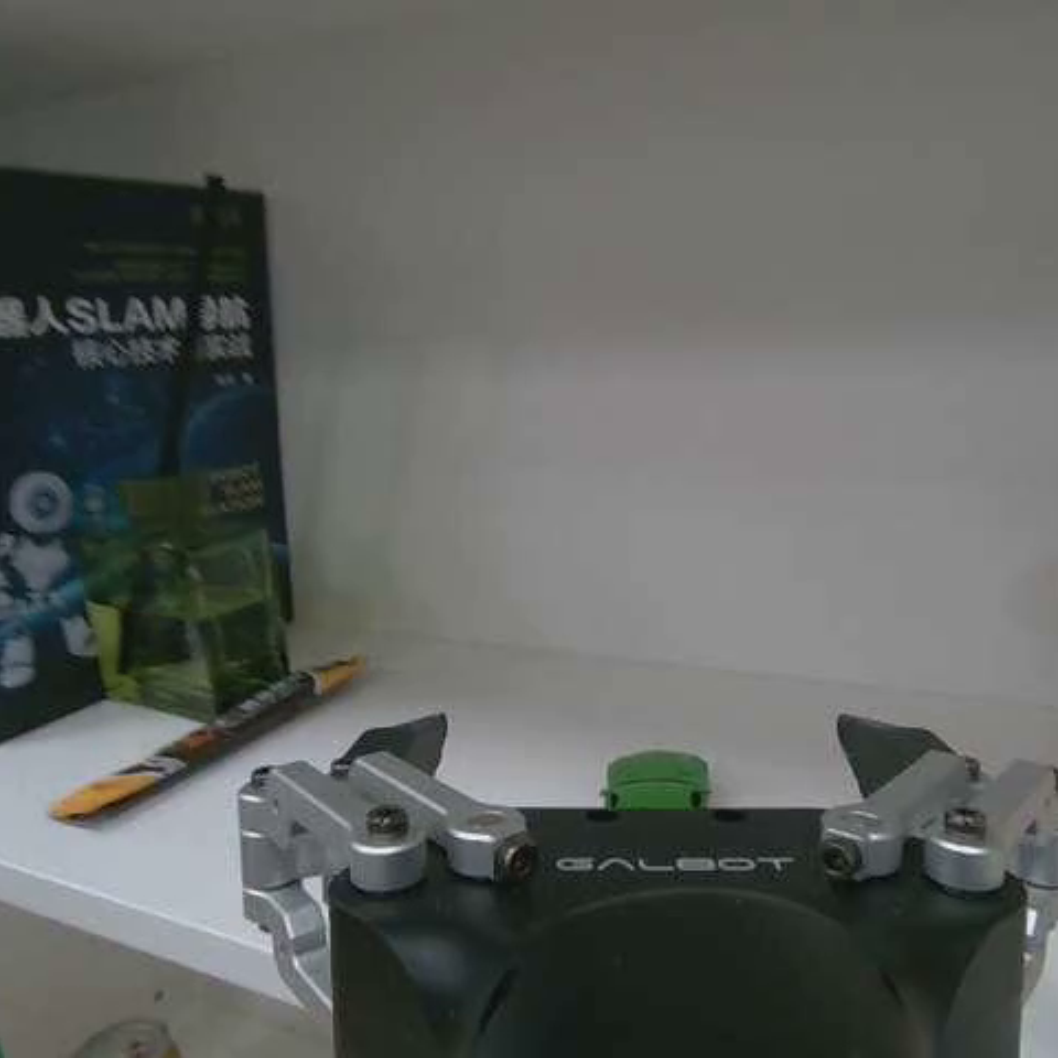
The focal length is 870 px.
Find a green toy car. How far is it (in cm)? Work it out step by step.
Pixel: (655, 776)
Edge pixels: (605, 780), (708, 780)
Span in the image = 708 - 605 = 103 px
Actual span ≈ 3.5 cm
Distance from the camera = focal length · actual span / span in the image = 870 · 3.5 / 103 = 29.6 cm
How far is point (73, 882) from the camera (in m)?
0.292
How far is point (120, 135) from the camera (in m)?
0.502
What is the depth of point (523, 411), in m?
0.444
